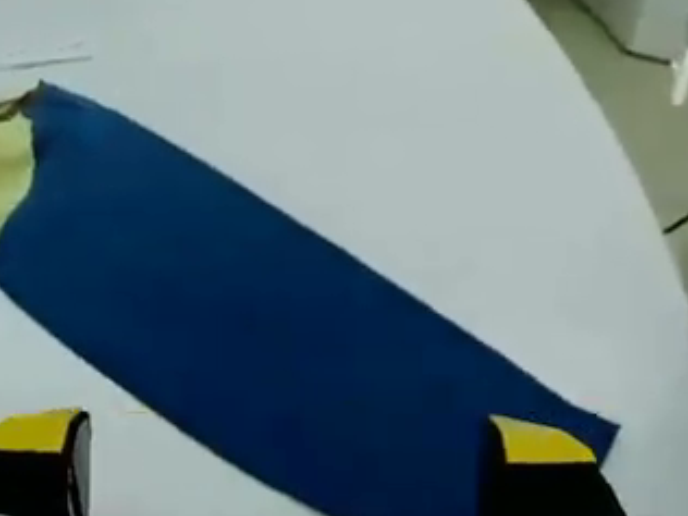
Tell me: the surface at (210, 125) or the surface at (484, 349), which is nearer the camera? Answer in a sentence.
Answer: That's the surface at (484, 349).
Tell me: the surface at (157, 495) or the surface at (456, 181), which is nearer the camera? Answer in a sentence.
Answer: That's the surface at (157, 495).
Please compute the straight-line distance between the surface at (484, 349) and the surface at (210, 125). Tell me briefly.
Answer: 229 mm or so.
